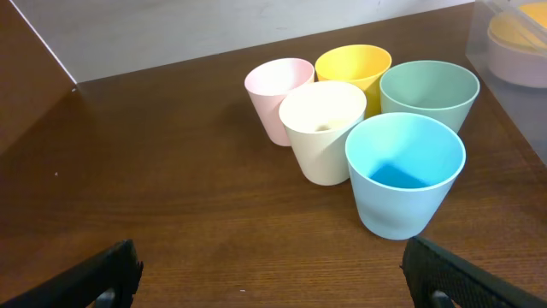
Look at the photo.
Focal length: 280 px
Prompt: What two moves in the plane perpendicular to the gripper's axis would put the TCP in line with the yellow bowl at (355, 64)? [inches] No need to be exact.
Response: right by 4 in, up by 1 in

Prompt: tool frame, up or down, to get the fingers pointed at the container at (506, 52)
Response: up

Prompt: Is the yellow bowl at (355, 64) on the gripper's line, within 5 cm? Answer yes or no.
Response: no

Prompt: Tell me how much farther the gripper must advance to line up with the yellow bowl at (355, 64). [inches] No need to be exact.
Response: 10 in

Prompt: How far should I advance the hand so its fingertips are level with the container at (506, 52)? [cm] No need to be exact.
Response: 25 cm

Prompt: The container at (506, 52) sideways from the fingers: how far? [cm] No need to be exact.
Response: right by 25 cm

